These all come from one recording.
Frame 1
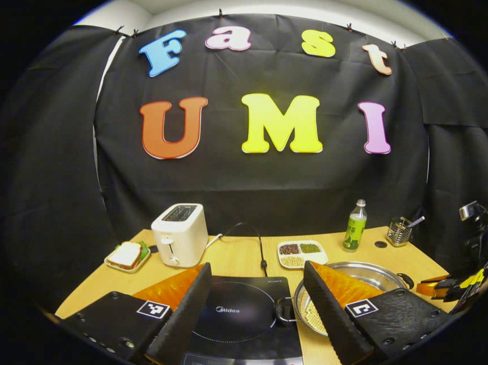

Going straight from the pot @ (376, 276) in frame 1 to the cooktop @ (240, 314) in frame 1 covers 0.323 m.
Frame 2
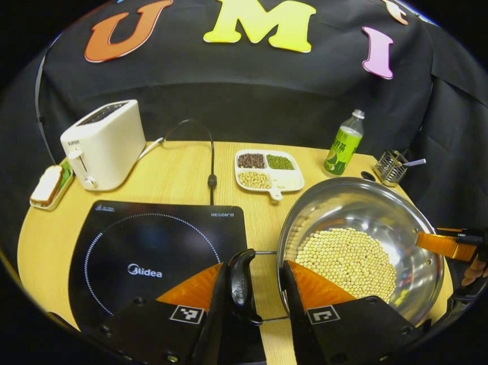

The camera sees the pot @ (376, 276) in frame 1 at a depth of 0.286 m.
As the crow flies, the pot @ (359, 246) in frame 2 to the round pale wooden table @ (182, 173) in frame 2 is 0.379 m.
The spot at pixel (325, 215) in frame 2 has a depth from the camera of 0.223 m.
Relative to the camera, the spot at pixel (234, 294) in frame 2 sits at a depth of 0.097 m.
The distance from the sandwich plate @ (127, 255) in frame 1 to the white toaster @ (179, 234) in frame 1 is 0.232 m.
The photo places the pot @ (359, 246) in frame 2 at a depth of 0.204 m.
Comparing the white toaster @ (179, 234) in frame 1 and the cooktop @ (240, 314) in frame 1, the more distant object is the white toaster.
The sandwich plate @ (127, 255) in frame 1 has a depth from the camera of 0.450 m.
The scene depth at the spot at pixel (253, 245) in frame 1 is 0.622 m.
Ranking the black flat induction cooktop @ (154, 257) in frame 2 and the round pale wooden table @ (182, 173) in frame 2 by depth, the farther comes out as the round pale wooden table.
